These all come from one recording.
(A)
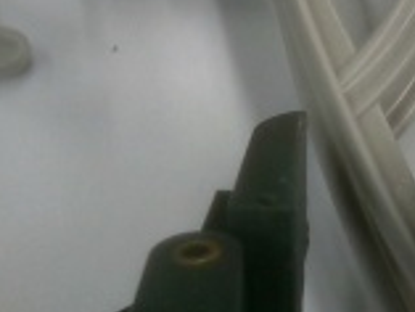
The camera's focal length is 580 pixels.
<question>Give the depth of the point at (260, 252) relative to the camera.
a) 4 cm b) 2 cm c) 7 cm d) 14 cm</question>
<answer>c) 7 cm</answer>
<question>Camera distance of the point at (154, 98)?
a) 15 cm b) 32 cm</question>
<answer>a) 15 cm</answer>
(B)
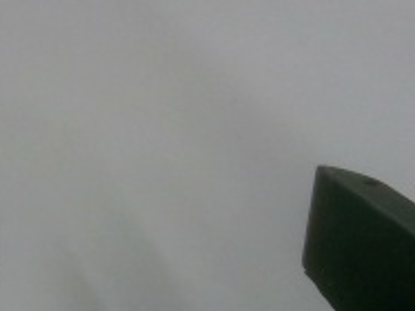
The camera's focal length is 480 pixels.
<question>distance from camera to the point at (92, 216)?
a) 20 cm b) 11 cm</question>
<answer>a) 20 cm</answer>
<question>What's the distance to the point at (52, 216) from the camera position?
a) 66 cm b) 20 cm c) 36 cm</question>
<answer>b) 20 cm</answer>
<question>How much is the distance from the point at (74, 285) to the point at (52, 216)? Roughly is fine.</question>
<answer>3 cm</answer>
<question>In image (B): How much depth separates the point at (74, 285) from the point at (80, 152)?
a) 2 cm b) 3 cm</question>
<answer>b) 3 cm</answer>
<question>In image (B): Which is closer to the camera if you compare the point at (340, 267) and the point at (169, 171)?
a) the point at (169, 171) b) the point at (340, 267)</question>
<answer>b) the point at (340, 267)</answer>
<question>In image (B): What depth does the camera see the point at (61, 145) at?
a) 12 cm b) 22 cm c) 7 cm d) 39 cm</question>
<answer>b) 22 cm</answer>
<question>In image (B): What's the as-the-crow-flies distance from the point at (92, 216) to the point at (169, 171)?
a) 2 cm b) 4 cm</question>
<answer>b) 4 cm</answer>
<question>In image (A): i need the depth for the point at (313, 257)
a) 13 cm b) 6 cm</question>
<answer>a) 13 cm</answer>
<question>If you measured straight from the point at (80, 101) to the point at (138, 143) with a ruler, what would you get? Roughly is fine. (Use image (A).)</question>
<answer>2 cm</answer>
